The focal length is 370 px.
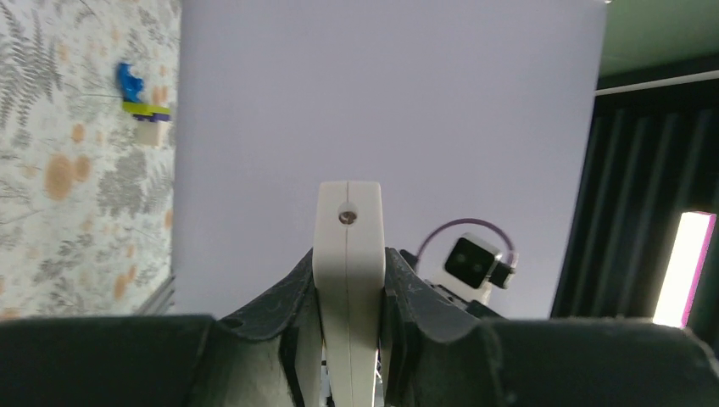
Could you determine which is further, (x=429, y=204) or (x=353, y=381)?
(x=429, y=204)

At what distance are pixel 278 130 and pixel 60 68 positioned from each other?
1.448ft

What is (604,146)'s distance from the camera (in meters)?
2.37

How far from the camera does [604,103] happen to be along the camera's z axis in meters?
2.36

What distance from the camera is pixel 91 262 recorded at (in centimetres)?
43.6

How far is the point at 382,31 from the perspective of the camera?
2.549ft

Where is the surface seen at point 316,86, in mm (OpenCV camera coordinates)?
(-95, -257, 772)

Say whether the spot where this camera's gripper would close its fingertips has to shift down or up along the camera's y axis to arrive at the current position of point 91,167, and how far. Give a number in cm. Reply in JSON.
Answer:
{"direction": "up", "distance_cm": 6.5}

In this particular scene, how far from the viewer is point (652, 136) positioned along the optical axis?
2189 millimetres

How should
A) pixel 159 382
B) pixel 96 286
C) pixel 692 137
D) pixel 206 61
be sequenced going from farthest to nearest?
pixel 692 137 → pixel 206 61 → pixel 96 286 → pixel 159 382

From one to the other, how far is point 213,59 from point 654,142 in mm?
2547

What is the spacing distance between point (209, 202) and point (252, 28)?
1.206 ft

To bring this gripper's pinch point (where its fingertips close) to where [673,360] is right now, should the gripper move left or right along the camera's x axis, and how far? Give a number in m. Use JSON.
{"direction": "right", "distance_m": 0.030}

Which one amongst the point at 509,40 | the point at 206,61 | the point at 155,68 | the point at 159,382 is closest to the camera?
the point at 159,382

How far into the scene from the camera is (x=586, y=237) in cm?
234.1

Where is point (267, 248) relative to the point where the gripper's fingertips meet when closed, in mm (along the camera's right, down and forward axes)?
(-207, 72, 663)

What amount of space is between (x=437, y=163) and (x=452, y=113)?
0.12 metres

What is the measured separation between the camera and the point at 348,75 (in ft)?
2.56

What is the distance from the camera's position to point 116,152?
47.7 centimetres

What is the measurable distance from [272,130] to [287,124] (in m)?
0.04

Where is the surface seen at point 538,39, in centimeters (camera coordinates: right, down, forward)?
(41.0, -38.8, 83.5)

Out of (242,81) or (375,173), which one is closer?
(242,81)

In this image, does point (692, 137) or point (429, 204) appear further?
point (692, 137)

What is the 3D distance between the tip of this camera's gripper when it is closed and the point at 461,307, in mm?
228

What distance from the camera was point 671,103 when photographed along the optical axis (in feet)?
7.01

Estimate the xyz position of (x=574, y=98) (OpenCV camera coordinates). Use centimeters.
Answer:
(51.6, -26.3, 87.4)

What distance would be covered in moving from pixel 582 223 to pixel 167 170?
2512 millimetres
